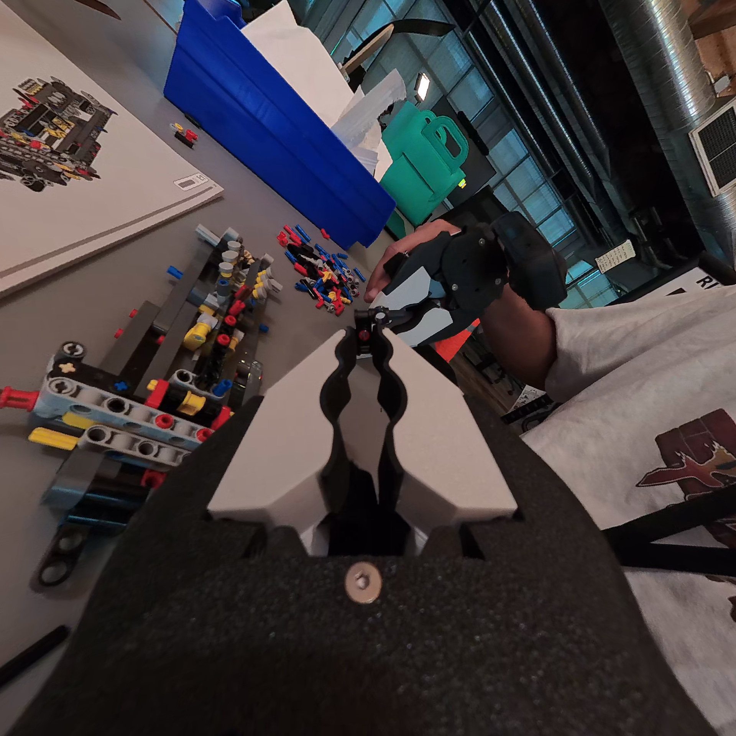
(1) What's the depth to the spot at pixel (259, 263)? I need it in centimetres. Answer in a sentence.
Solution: The distance from the camera to the spot at pixel (259, 263) is 22.4 cm.
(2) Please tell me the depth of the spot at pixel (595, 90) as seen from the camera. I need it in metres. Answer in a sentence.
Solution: In this image, the depth of the spot at pixel (595, 90) is roughly 3.935 m.
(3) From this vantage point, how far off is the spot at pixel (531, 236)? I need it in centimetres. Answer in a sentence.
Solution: The spot at pixel (531, 236) appears at a camera distance of 21.7 cm.
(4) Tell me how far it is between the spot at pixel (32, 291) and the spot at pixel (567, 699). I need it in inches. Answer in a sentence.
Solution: The Euclidean distance from the spot at pixel (32, 291) to the spot at pixel (567, 699) measures 8.5 in.
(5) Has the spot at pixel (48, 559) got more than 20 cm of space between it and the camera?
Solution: No.
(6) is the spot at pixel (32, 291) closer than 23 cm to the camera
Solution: Yes.
